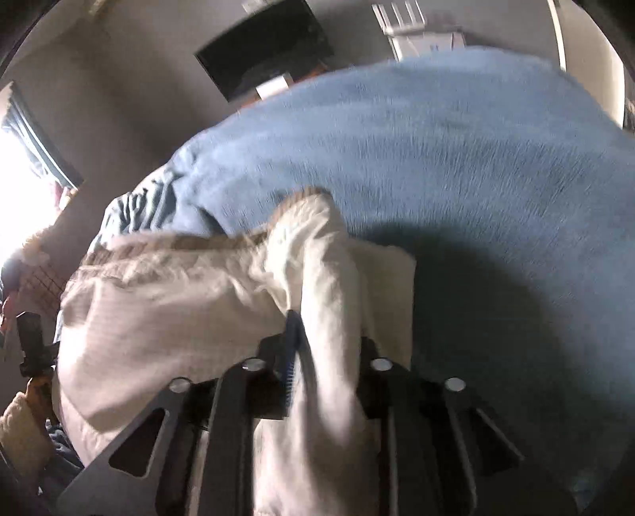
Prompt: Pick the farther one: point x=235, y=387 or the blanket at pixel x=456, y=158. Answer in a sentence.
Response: Measured from the camera, the farther of point x=235, y=387 and the blanket at pixel x=456, y=158 is the blanket at pixel x=456, y=158.

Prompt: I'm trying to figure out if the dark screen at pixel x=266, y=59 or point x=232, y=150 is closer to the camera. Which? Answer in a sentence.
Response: Of point x=232, y=150 and the dark screen at pixel x=266, y=59, the one nearer the lens is point x=232, y=150.

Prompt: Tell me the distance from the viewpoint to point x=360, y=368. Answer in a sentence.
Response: The distance from the camera to point x=360, y=368 is 0.078 m.

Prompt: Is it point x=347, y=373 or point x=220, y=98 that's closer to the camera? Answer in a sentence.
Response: Between point x=347, y=373 and point x=220, y=98, the one that comes first in depth is point x=347, y=373.

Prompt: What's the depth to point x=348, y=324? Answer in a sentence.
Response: The picture puts point x=348, y=324 at a depth of 0.086 m.

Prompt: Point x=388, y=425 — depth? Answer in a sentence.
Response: The picture puts point x=388, y=425 at a depth of 0.052 m.

